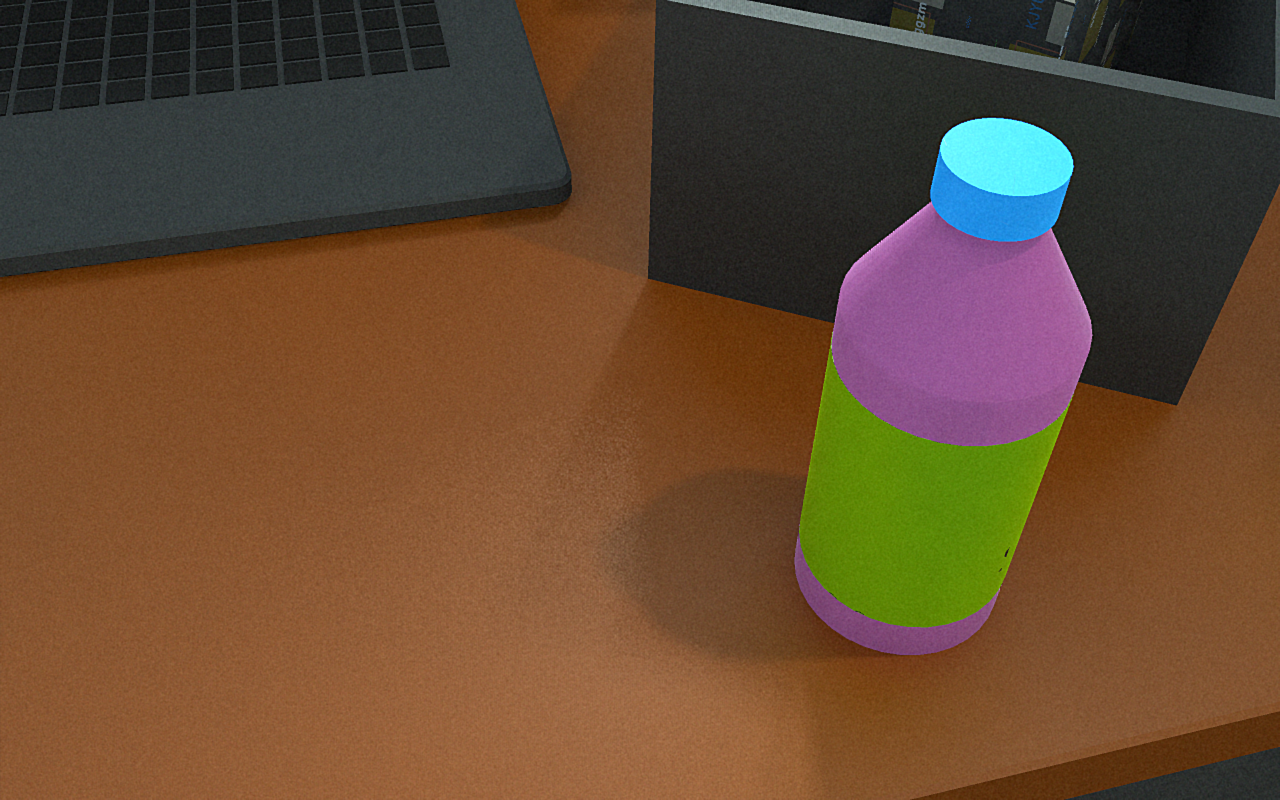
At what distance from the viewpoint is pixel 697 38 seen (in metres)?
0.42

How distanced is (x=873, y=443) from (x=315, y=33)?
1.264ft

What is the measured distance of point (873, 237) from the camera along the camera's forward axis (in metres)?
0.46

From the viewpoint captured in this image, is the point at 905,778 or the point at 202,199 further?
the point at 202,199

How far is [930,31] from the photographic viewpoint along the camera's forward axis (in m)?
0.50

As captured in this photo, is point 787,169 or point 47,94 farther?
point 47,94

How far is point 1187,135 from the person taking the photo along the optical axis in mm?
392

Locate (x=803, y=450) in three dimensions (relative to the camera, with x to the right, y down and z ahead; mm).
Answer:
(56, 17, 446)

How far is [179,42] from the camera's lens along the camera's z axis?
0.59 meters

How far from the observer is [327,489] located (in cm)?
43.1

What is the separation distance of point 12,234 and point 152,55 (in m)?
0.13

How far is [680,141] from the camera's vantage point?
0.46 metres

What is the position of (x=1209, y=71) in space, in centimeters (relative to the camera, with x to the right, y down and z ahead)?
(23.3, -13.4, 53.1)

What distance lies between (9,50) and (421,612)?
1.197 feet

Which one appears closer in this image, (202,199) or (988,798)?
(988,798)

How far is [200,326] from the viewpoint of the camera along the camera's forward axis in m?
0.48

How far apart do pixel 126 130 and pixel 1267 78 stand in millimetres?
437
